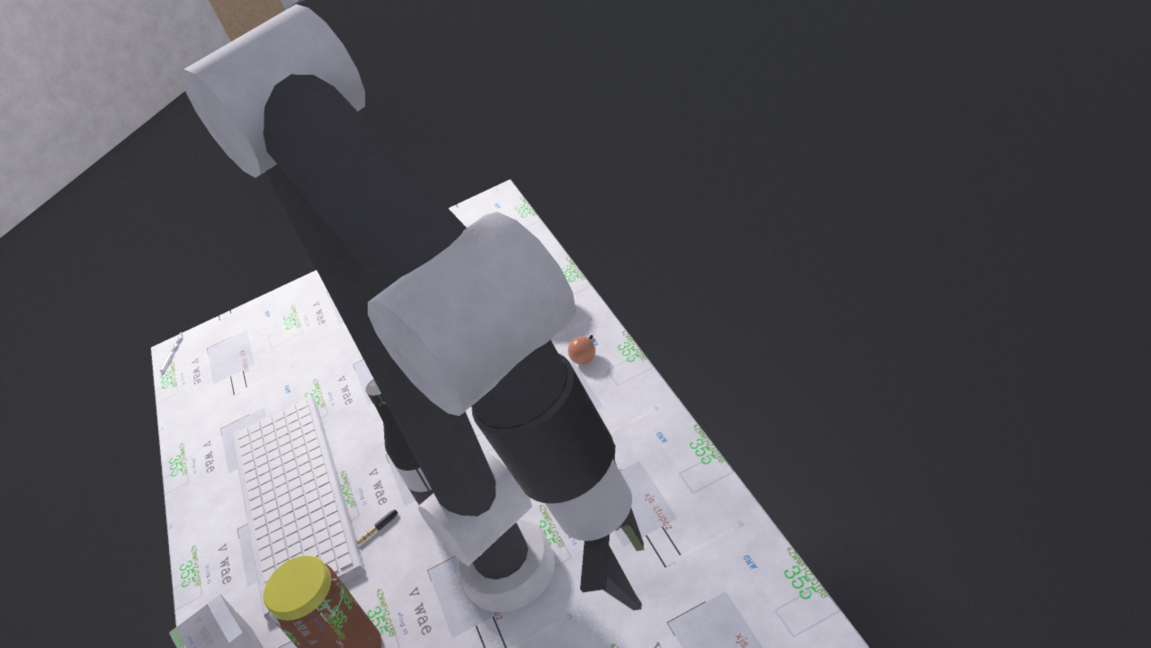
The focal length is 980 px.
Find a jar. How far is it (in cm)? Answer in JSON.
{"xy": [316, 607], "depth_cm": 102.0}
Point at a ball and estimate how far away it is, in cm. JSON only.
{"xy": [581, 350], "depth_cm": 135.8}
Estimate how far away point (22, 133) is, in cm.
430.0
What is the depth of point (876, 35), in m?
3.57
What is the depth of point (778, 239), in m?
2.88
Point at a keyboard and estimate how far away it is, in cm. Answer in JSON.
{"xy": [293, 494], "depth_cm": 132.5}
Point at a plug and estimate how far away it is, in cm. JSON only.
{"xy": [379, 525], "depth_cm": 125.4}
